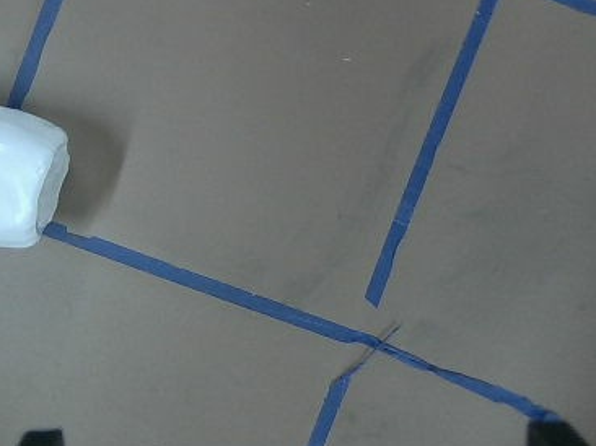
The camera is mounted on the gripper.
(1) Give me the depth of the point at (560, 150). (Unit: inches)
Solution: Approximately 18.7 inches.
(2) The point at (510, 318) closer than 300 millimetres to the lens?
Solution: Nope.
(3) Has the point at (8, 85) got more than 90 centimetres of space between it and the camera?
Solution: Nope.
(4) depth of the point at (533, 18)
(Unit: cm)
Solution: Depth: 46.1 centimetres.
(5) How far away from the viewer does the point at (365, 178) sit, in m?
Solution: It's about 0.464 metres away.
